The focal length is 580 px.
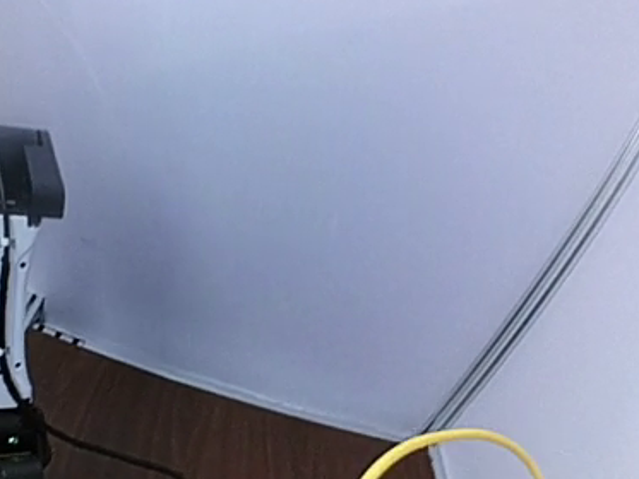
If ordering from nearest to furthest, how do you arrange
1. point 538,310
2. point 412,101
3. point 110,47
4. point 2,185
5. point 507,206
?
point 2,185
point 110,47
point 412,101
point 507,206
point 538,310

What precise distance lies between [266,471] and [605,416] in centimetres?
47.8

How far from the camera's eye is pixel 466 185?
0.793m

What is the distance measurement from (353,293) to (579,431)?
1.276 ft

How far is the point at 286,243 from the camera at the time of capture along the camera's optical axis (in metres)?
0.825

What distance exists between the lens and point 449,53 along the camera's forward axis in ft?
2.289

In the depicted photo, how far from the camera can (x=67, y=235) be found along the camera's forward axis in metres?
0.800

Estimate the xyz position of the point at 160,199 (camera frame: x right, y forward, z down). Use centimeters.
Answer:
(-21.9, 78.0, -5.4)

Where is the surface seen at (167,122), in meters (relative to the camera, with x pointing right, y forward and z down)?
(-0.198, 0.726, -0.150)

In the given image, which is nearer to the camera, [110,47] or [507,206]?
[110,47]

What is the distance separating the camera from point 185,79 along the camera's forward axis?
699mm

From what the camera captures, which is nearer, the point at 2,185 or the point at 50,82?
the point at 2,185

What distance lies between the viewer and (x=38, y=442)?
1.558ft

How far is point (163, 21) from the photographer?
659 millimetres

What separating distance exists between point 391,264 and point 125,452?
46.4 cm

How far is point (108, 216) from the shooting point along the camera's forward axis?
2.590 ft

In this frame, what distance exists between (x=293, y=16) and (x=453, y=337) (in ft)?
1.864

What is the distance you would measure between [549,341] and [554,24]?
47.2 centimetres

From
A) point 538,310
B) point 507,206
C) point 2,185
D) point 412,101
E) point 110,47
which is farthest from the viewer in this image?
point 538,310

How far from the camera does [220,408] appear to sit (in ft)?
2.848

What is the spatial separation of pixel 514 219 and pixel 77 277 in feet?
2.179

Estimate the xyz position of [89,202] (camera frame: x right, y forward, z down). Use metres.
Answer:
(-0.324, 0.777, -0.049)

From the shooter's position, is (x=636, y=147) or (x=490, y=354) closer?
(x=636, y=147)
